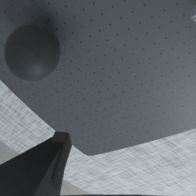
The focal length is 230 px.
[request] is the spot at (135, 56) nearer to camera compared to the ball at pixel (31, 51)
Answer yes or no.
[reply] no
[request] How far away does the spot at (150, 193) sit from the point where this was shot? (in inches) Reply in plain English.
[reply] Approximately 15.7 inches.
[request] How much is the distance from the ball at pixel (31, 51) to the spot at (70, 50)? (in inches) Reply in plain English.
[reply] Roughly 2.0 inches in a straight line.
[request] What's the z-distance of the spot at (66, 172) from the camera? (in inches) Reply in plain English.
[reply] Around 16.1 inches.
[request] The spot at (70, 50) and the spot at (132, 23): which of them is farther from the lens? Reply in plain English.
[reply] the spot at (70, 50)
